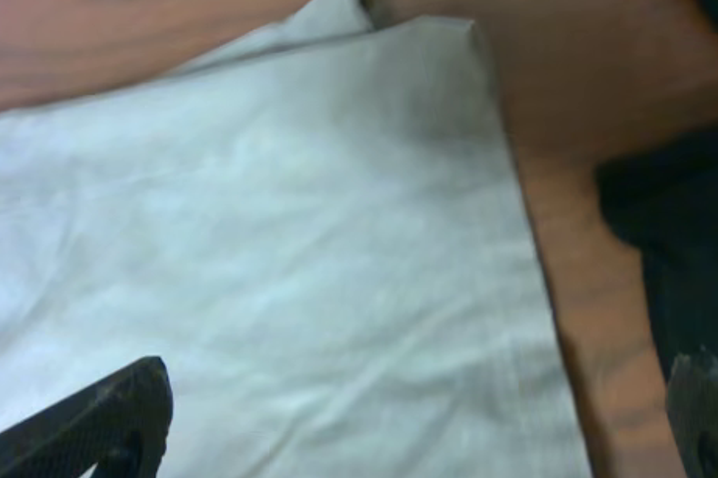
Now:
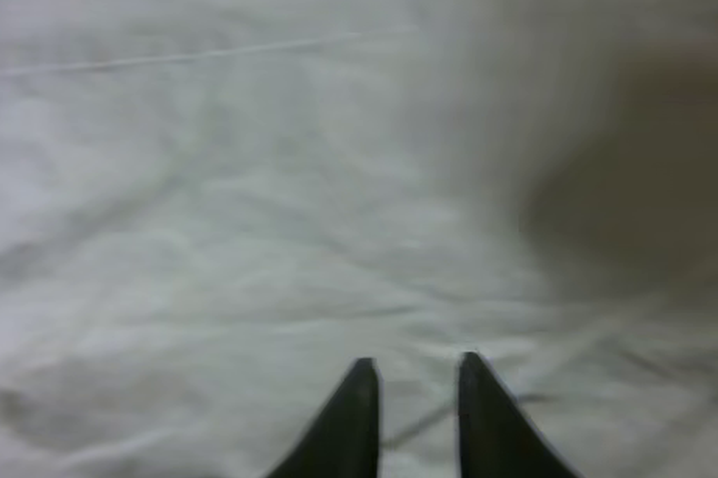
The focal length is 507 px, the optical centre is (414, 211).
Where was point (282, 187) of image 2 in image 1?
[135, 298]
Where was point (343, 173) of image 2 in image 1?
[181, 280]
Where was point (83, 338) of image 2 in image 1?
out of view
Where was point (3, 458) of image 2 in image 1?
out of view
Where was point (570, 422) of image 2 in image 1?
[370, 441]
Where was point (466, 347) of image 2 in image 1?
[290, 400]
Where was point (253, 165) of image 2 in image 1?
[109, 283]
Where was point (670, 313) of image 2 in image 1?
[423, 348]
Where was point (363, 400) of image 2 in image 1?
on the gripper
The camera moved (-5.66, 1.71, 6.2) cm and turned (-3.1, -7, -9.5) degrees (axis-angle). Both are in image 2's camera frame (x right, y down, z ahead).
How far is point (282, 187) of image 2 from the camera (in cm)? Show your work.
Match in image 1: (135, 298)
Lens distortion: small
With the camera's turn undone = (135, 298) rotated by (3.1, 7, 9.5) degrees = (204, 227)
Shift in x = 204 - 282 = -78 px
Pixels from centre = 204 - 414 = -210 px
Depth = (focal length · move right - pixels from centre · move ahead) / shift = (507 · (-5.66) - (-210) · 6.2) / (-78) = (-2869.62 - (-1302)) / (-78) = -1567.62 / (-78) = 20.1 cm
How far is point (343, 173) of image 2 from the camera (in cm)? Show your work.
Match in image 1: (181, 280)
Lens distortion: small
With the camera's turn undone = (181, 280) rotated by (3.1, 7, 9.5) degrees = (247, 217)
Shift in x = 247 - 343 = -96 px
Pixels from centre = 247 - 414 = -167 px
Depth = (focal length · move right - pixels from centre · move ahead) / shift = (507 · (-5.66) - (-167) · 6.2) / (-96) = (-2869.62 - (-1035.4)) / (-96) = -1834.22 / (-96) = 19.1 cm
